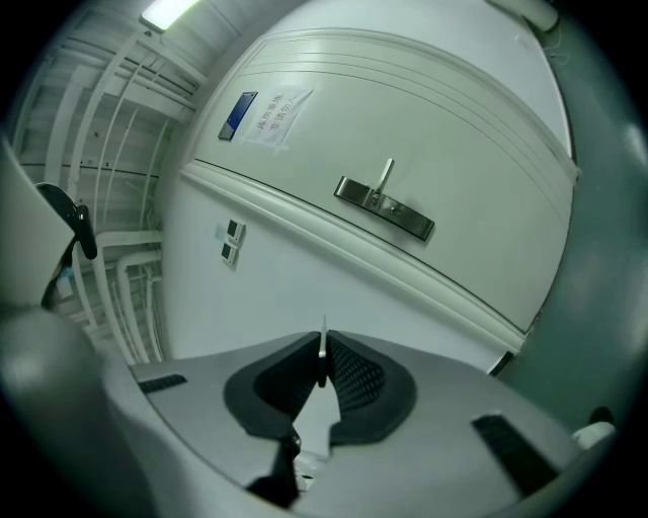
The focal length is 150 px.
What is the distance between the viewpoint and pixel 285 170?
1.652 ft

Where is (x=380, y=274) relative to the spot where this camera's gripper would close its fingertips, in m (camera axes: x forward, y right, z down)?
(0.349, 0.177, 0.001)

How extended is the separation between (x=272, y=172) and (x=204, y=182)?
1.294 ft

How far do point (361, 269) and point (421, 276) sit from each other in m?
0.195

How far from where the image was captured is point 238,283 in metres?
0.634

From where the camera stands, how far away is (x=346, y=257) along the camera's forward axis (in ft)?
1.548

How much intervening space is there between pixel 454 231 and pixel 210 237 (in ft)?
3.291

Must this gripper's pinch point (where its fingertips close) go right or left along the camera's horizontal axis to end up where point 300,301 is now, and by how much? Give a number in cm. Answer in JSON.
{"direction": "left", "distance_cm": 8.9}

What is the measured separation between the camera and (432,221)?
41.3cm

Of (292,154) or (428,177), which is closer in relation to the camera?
(428,177)

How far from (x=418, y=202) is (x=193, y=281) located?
1154mm

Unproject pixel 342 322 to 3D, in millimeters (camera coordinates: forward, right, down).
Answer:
(538, 65, 241)

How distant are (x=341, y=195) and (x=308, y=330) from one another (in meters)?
0.519

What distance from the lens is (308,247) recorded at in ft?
1.724

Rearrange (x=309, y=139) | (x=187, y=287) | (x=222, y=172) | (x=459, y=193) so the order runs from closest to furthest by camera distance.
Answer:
(x=459, y=193) → (x=309, y=139) → (x=222, y=172) → (x=187, y=287)

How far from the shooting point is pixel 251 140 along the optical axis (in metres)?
0.514

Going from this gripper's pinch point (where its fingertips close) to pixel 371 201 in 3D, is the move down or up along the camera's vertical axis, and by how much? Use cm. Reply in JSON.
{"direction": "up", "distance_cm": 22.3}

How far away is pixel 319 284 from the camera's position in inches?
21.14

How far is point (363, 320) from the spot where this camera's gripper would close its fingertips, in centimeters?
46.9

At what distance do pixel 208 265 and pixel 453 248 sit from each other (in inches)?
41.36

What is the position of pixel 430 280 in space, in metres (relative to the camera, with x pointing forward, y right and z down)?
(0.432, 0.340, 0.076)

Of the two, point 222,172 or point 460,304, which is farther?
point 222,172

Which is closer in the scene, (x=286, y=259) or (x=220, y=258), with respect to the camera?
(x=286, y=259)

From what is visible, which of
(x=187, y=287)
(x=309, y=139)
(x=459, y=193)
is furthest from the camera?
(x=187, y=287)

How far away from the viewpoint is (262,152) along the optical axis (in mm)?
512

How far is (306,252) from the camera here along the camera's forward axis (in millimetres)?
530

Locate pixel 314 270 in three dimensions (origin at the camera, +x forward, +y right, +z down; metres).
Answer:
(0.533, -0.038, 0.047)
